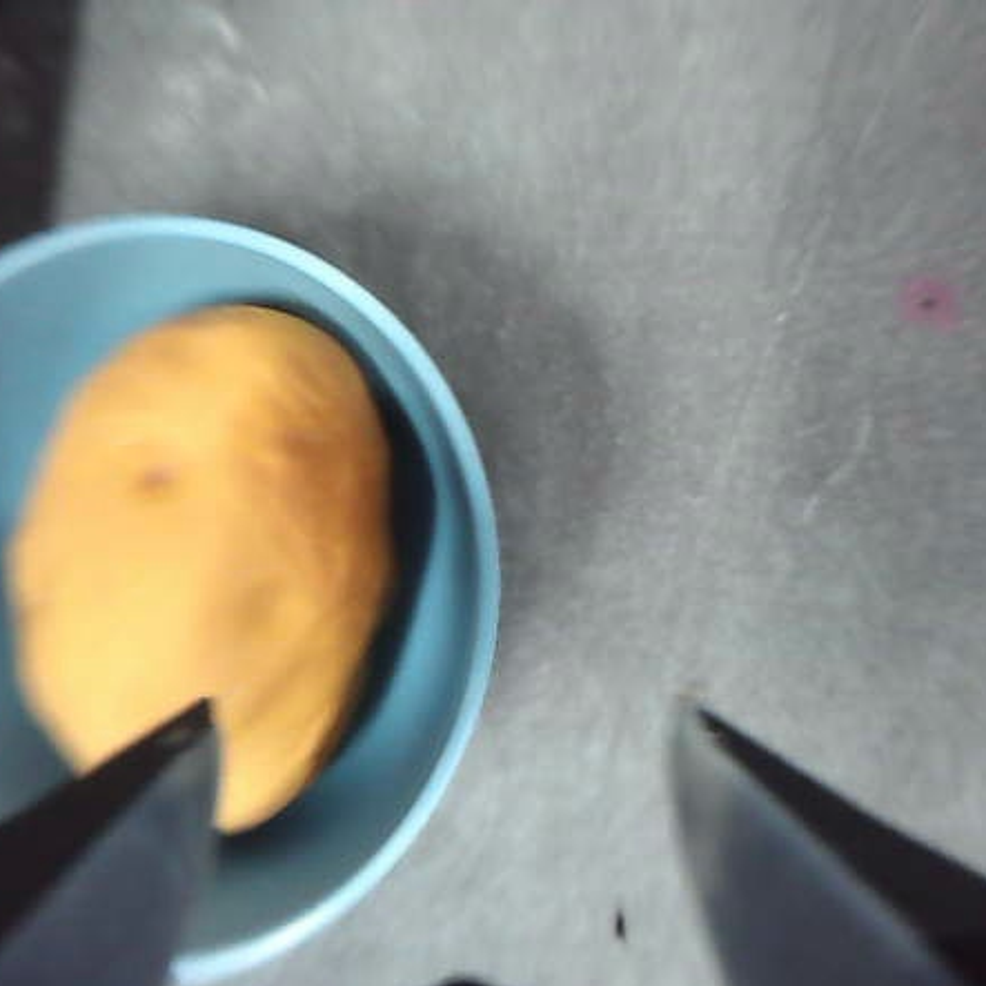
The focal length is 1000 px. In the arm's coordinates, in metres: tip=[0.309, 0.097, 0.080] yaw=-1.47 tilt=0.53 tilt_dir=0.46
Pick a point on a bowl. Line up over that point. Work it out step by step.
Bowl: at (475, 559)
Where the gripper would land: (474, 714)
Gap right in the picture ~ -0.001 m
Gap up in the picture ~ 0.024 m
Picture right, in the arm's axes = (cos(yaw), sin(yaw)) = (cos(-1.47), sin(-1.47)) = (0.101, -0.995)
Picture up, in the arm's axes = (-sin(yaw), cos(yaw)) = (0.995, 0.101)
Move = gap right * picture right + gap up * picture up = -0.001 * (0.101, -0.995) + 0.024 * (0.995, 0.101) = (0.024, 0.003) m
Target = tip + move = (0.309, 0.097) + (0.024, 0.003) = (0.333, 0.100) m
Length of the move = sqrt(0.024**2 + 0.003**2) = 0.024 m
Lined up before moving (within 0.02 m)? 0.024 >= 0.02, so no
